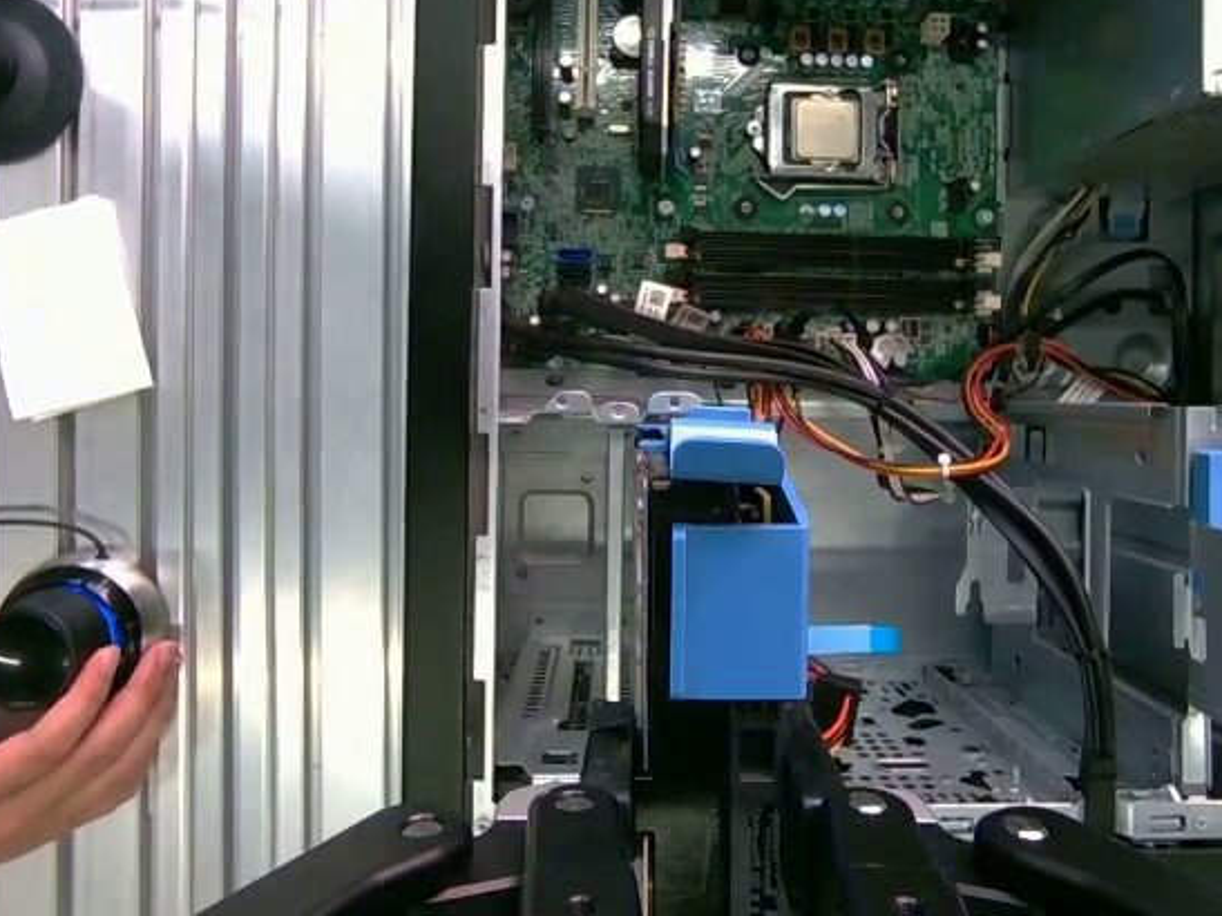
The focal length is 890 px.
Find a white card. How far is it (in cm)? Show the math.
Location: (50, 266)
Opposite edges: (38, 213), (85, 404)
Size in pixels = √((85 − 38)² + (404 − 213)²) = 197 px
Physical size ≈ 9.5 cm
Distance from the camera = focal length × physical size ÷ size in pixels = 890 × 9.5 ÷ 197 = 42.9 cm
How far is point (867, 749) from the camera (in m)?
0.35
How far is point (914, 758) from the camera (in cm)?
33.8
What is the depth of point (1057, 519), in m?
0.36
